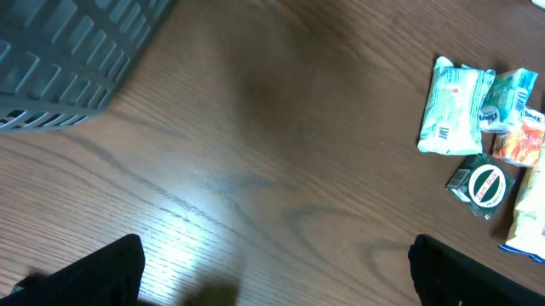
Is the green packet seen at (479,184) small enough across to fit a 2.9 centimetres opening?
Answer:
Nope
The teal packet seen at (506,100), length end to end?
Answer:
7.7 centimetres
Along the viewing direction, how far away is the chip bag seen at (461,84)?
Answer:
33.8 centimetres
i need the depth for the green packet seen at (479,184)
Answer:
35.5 centimetres
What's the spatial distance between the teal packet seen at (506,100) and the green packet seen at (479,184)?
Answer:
10.7 centimetres
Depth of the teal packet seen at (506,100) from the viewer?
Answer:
33.2 centimetres
